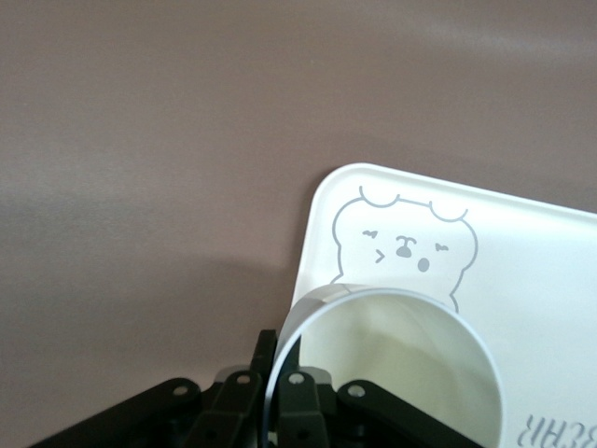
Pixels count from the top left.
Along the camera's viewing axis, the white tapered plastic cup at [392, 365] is 190 mm out.
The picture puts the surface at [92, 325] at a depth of 236 mm.
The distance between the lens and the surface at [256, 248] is 243 mm.
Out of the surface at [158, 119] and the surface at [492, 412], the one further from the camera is the surface at [158, 119].
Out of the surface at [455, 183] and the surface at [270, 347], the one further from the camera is the surface at [455, 183].
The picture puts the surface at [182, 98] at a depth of 239 mm.
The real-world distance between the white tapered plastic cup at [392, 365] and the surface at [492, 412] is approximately 61 mm.
